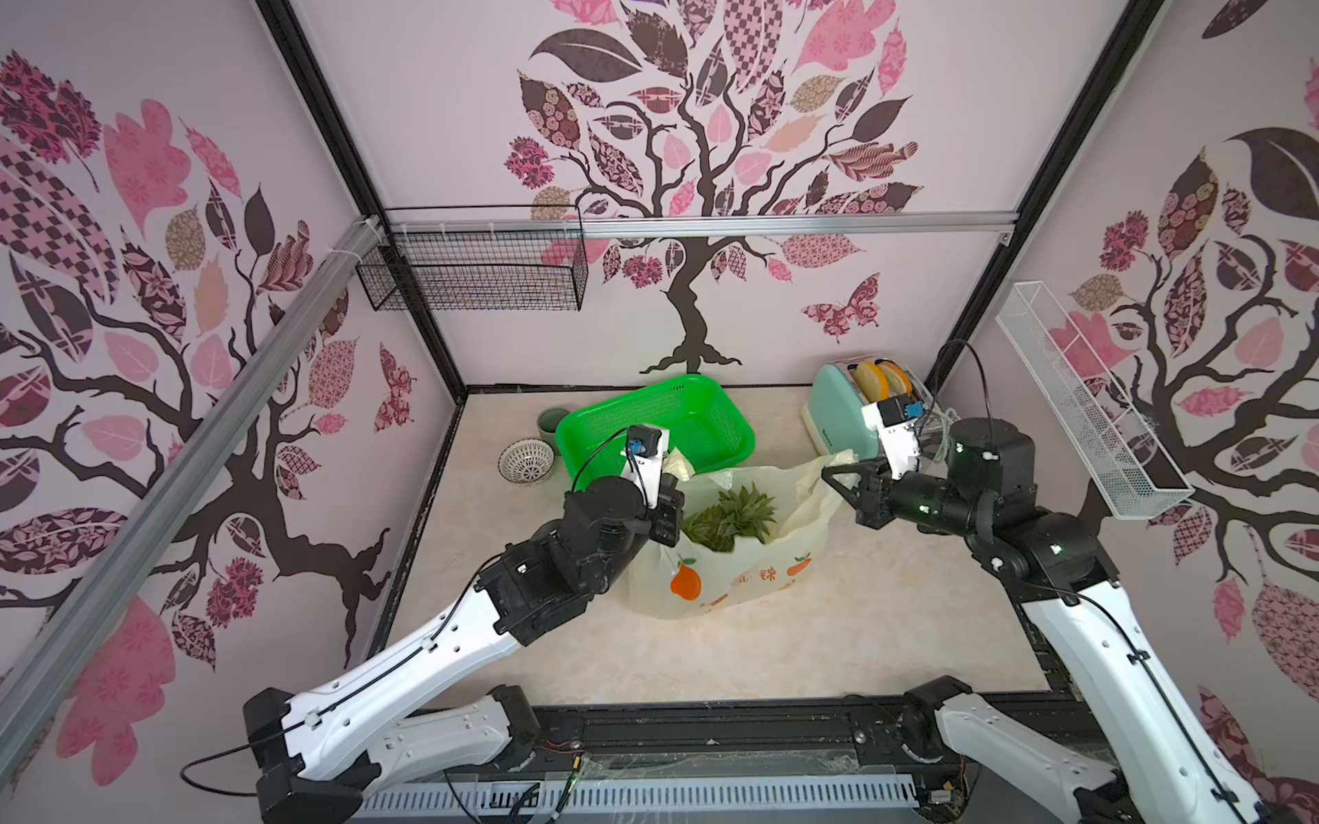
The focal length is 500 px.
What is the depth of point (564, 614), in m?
0.473
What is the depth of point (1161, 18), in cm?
69.4
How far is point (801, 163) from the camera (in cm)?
87.7
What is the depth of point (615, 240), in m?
0.988
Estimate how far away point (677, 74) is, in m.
0.772
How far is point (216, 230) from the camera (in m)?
0.613
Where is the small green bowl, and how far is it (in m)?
(549, 421), 1.080 m
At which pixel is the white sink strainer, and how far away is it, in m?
(523, 460), 1.068 m
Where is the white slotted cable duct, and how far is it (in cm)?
(428, 802), 70.9 cm
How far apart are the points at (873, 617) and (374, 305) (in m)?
1.028
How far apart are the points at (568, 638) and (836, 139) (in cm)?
96.9
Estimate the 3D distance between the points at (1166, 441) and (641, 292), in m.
0.902
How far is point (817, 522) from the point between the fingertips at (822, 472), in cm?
7.3
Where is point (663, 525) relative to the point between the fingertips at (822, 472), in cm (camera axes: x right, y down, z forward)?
-20.7, 5.6, -7.1
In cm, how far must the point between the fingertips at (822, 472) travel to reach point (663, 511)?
22.6
